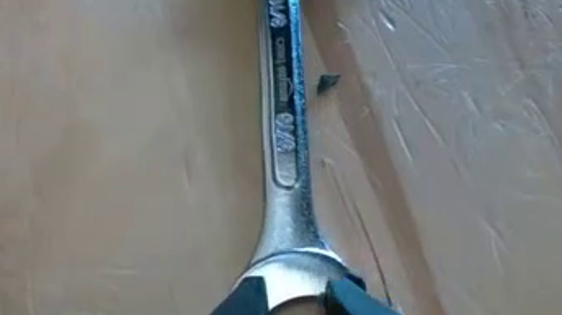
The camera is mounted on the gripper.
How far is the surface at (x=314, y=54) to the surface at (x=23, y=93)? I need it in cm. 7.7 cm
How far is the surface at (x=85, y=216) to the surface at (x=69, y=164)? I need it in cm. 1.5 cm
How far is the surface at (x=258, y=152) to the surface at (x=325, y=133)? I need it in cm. 1.8 cm
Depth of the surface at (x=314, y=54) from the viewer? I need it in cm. 14.5 cm
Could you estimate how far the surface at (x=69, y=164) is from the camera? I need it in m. 0.127 m
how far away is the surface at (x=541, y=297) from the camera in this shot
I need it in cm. 11.9 cm
